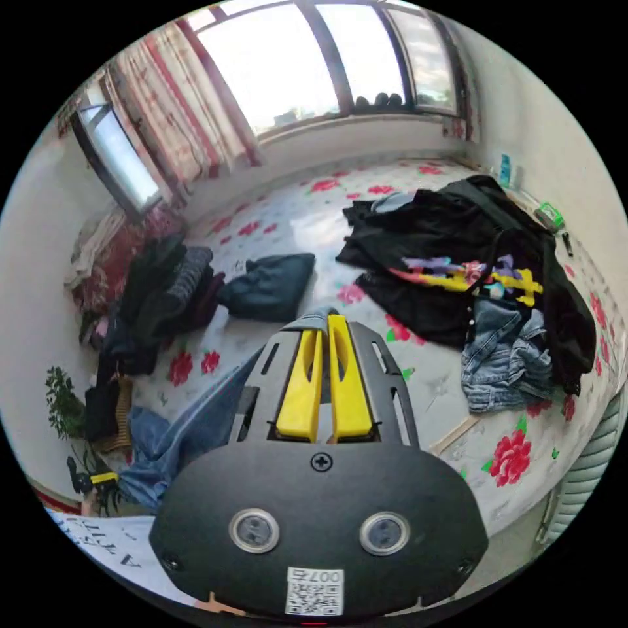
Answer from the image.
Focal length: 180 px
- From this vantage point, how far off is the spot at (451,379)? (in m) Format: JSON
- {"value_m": 0.344}
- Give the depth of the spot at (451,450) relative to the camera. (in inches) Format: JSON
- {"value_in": 10.5}
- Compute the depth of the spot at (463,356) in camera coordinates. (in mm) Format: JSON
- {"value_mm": 346}
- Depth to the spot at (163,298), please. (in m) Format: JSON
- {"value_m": 0.462}
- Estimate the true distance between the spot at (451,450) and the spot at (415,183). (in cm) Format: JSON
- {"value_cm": 124.9}
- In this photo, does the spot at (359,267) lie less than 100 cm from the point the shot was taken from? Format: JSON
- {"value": true}
